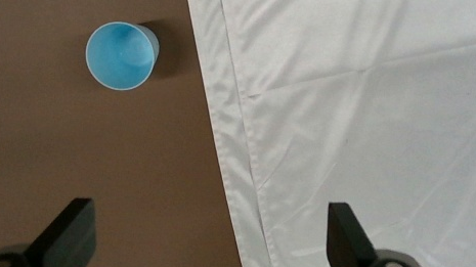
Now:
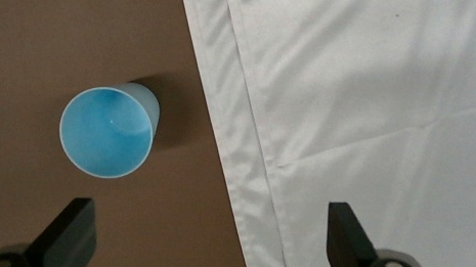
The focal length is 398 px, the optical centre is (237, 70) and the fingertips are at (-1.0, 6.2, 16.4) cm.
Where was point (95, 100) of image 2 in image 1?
[112, 34]
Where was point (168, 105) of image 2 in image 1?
[166, 45]
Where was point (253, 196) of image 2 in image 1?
[228, 119]
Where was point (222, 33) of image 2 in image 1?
out of view
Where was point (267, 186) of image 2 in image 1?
[240, 111]
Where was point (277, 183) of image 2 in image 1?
[248, 109]
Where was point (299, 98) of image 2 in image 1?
[267, 44]
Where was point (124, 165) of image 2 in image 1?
[131, 82]
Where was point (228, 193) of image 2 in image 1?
[209, 116]
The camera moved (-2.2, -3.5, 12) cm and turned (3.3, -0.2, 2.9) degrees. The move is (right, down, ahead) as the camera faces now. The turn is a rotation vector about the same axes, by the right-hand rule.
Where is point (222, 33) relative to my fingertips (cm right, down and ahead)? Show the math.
Same point in image 1: out of view, so can't triangulate
Estimated depth ≈ 39.3 cm
Right of the camera = (x − centre x) × depth ÷ focal length = (222 − 237) × 39.3 ÷ 398 = -1.5 cm
Down from the camera = (y − centre y) × depth ÷ focal length = (33 − 70) × 39.3 ÷ 398 = -3.7 cm
From the fingertips = (right, down, depth) − fingertips = (-1.5, -3.7, 39.3) − (-1.0, 6.2, 16.4) = (-0.5, -9.9, 22.9) cm
Between the fingers? no
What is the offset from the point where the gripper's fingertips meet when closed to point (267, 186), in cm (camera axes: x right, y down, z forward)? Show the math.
Same point in image 1: (240, 111)
Lens distortion: small
With the camera's turn undone = (240, 111) rotated by (-3.3, 0.2, -2.9) degrees = (244, 134)
Parallax in y = 134 − 186 = -52 px
Pixels from centre = 134 − 70 = 64 px
Depth = (focal length × move down − pixels from centre × move ahead) ÷ parallax = (398 × (-3.5) − 64 × 12) ÷ (-52) = (-1393 − 768) ÷ (-52) = -2161 ÷ (-52) = 41.6 cm
Right of the camera = (x − centre x) × depth ÷ focal length = (267 − 237) × 41.6 ÷ 398 = 3.1 cm
Down from the camera = (y − centre y) × depth ÷ focal length = (186 − 70) × 41.6 ÷ 398 = 12.1 cm
From the fingertips = (right, down, depth) − fingertips = (3.1, 12.1, 41.6) − (-1.0, 6.2, 16.4) = (4.1, 5.9, 25.2) cm
Between the fingers? no
